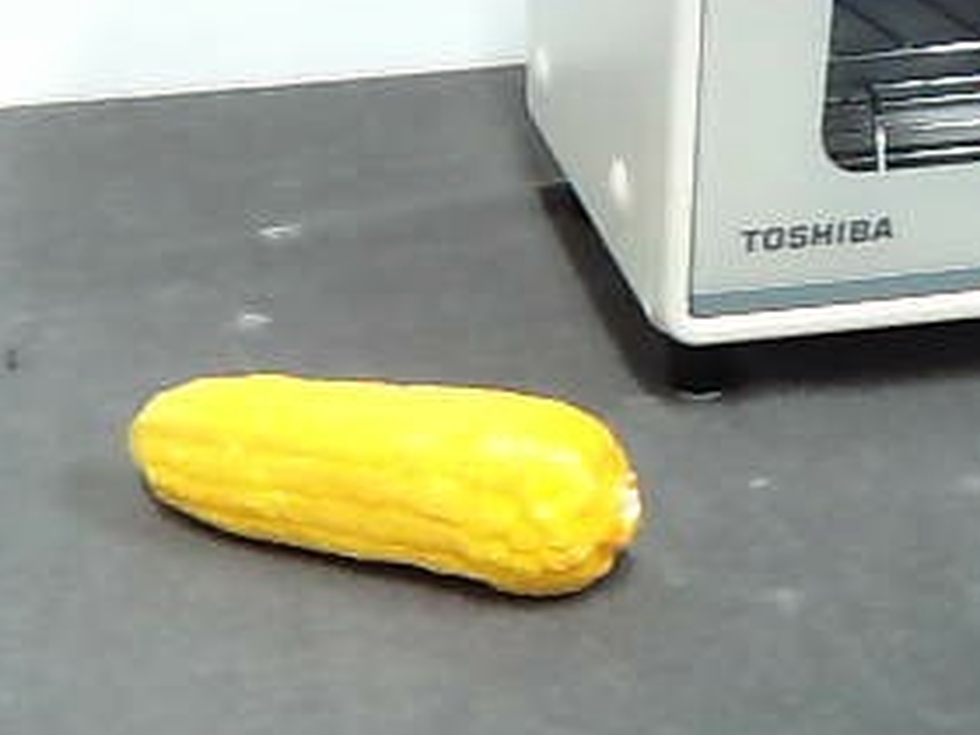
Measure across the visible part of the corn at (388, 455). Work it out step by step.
True size: about 4.1 cm
Opposite edges: (367, 558), (403, 387)
Size in the image = sqrt((403 - 367)^2 + (558 - 387)^2) = 175 px
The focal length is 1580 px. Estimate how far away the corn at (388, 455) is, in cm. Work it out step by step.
Depth = focal length * true size / size in the image = 1580 * 4.1 / 175 = 37.0 cm
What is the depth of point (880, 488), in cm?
40.8
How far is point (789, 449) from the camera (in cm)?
42.8
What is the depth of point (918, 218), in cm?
42.1
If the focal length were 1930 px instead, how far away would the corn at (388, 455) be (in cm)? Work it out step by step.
Depth = focal length * true size / size in the image = 1930 * 4.1 / 175 = 45.2 cm
